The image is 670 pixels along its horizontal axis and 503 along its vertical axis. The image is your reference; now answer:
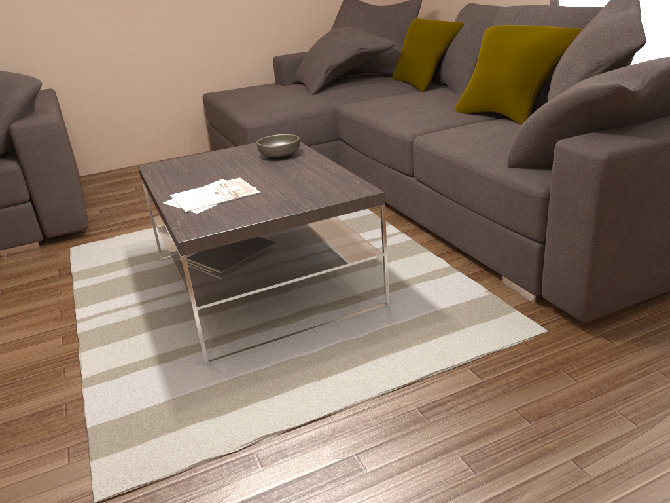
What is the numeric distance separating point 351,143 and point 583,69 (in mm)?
1602

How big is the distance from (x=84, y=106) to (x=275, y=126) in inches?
72.8

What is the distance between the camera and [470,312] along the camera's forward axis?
2.55 metres

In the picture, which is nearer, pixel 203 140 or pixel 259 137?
pixel 259 137

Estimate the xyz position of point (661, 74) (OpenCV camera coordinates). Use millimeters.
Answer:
(1209, -656, 2151)

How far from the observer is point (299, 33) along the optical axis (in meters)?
5.18

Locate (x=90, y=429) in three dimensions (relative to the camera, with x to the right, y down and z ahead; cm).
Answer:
(-87, 63, 207)

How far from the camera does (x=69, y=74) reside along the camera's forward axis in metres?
4.55

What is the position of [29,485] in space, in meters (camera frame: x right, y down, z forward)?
(-0.99, 0.75, 1.87)

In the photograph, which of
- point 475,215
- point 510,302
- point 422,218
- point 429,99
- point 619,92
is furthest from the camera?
point 429,99

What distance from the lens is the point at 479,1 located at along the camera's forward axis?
4.54 m

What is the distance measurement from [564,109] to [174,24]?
3.56 m

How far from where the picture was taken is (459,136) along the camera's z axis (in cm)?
303

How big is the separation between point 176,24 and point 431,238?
294 cm

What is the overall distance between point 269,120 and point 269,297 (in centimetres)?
152

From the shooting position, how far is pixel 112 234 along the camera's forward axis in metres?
3.69

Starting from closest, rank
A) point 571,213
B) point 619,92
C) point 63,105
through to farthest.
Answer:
point 619,92
point 571,213
point 63,105

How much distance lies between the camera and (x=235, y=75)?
508 cm

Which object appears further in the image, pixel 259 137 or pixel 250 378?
pixel 259 137

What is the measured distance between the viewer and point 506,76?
3.13m

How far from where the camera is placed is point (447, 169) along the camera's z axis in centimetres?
289

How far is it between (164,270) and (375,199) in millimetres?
1367

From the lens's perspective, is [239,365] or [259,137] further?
[259,137]
